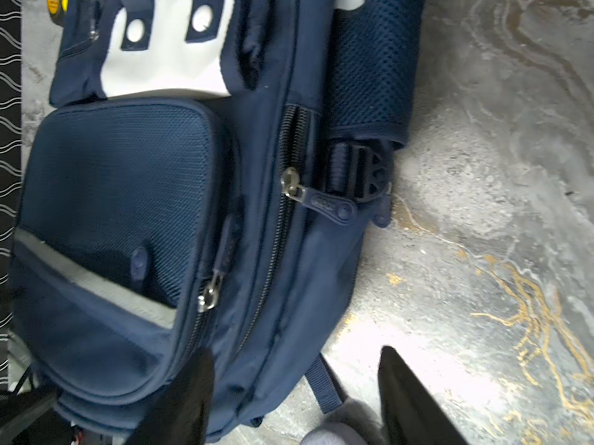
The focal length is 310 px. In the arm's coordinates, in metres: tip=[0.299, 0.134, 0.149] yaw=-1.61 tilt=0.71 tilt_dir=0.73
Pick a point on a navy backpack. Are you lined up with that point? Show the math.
Navy backpack: at (205, 192)
Spot straight below the gripper: (404, 275)
Gap right in the picture ≈ -0.077 m
Gap up in the picture ≈ 0.052 m
Picture right, in the arm's axes = (cos(yaw), sin(yaw)) = (cos(-1.61), sin(-1.61)) = (-0.039, -0.999)
Picture up, in the arm's axes = (-sin(yaw), cos(yaw)) = (0.999, -0.039)
Move = gap right × picture right + gap up × picture up = -0.077 × (-0.039, -0.999) + 0.052 × (0.999, -0.039) = (0.055, 0.075) m
New position = tip + move = (0.299, 0.134) + (0.055, 0.075) = (0.354, 0.209) m
Distance to move = √(0.055² + 0.075²) = 0.093 m
Lined up (within 0.02 m)? 0.093 ≥ 0.02, so no
